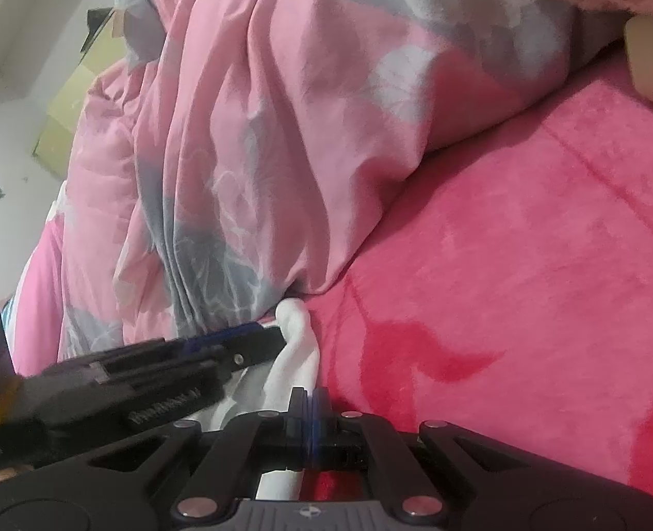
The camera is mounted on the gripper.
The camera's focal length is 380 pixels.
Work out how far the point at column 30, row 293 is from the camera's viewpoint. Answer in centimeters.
54.4

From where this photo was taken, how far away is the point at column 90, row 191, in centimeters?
47.0

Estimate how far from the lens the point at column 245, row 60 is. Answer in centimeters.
23.7

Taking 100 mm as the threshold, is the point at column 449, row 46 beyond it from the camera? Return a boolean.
True

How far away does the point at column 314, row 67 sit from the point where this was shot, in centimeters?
20.8

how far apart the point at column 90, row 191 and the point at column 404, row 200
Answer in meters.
0.455

